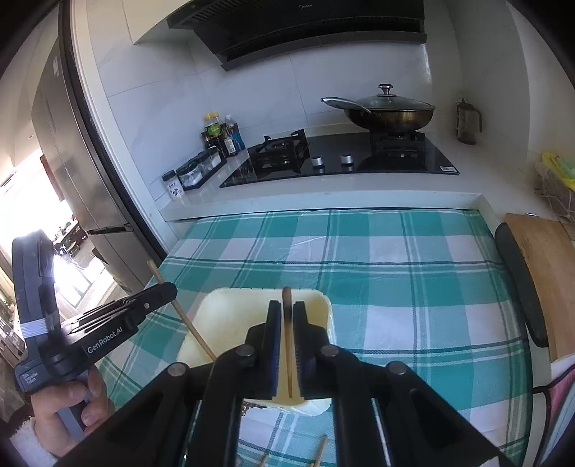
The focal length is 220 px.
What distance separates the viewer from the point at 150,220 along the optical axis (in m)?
0.703

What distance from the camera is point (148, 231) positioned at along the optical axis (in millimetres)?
736

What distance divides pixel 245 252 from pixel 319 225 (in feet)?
0.600

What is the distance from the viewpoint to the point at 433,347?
241 mm

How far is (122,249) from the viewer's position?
977mm

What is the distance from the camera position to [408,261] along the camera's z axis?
14.48 inches

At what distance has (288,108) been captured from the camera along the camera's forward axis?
2.885ft

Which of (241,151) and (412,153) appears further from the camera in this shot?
(241,151)

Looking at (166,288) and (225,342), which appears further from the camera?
(225,342)

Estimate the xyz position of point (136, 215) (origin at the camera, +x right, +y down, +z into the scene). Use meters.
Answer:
(-0.554, -0.123, 0.690)

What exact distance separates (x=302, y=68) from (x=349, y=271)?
0.894 m

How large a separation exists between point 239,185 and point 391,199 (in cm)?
45.9

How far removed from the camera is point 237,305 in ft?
0.873

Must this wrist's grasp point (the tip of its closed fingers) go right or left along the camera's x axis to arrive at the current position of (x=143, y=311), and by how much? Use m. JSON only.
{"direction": "left", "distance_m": 0.118}

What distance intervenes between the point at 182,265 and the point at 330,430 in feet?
1.656

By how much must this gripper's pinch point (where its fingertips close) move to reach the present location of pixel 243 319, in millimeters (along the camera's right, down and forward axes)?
(-53, 54, 139)

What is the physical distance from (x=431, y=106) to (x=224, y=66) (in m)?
0.841

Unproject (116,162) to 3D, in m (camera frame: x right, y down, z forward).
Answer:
(-0.558, -0.288, 0.536)

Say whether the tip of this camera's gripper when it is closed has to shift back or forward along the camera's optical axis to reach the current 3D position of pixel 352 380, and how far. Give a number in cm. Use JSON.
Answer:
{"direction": "back", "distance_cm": 6.9}

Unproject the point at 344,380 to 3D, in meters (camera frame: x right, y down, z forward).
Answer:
(0.020, 0.043, 0.060)

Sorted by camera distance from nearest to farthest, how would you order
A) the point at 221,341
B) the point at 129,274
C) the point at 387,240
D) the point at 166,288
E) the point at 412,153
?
the point at 166,288
the point at 221,341
the point at 387,240
the point at 412,153
the point at 129,274

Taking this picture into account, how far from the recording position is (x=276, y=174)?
2.154ft

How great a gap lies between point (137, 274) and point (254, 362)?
1396 millimetres

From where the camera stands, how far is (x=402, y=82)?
25.06 inches

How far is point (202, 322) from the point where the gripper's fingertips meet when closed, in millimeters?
166

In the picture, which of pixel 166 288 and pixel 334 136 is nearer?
pixel 166 288

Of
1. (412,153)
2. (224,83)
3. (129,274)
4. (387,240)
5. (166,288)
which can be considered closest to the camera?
(166,288)
